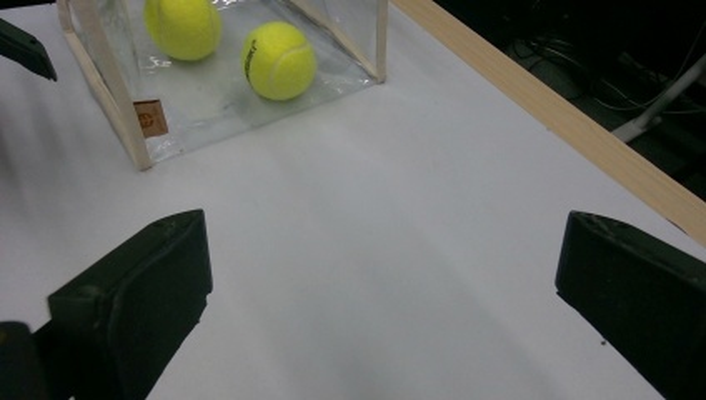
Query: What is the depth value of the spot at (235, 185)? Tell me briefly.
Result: The distance between the lens and the spot at (235, 185) is 0.288 m.
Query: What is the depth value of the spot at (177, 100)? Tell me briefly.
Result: The distance between the lens and the spot at (177, 100) is 0.333 m.
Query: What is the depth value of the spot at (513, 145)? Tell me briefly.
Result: The distance between the lens and the spot at (513, 145) is 0.355 m.
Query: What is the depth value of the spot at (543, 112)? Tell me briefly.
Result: The distance between the lens and the spot at (543, 112) is 0.422 m.
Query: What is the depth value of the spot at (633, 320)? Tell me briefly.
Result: The distance between the lens and the spot at (633, 320) is 0.071 m.
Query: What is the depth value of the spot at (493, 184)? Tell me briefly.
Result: The distance between the lens and the spot at (493, 184) is 0.323 m.
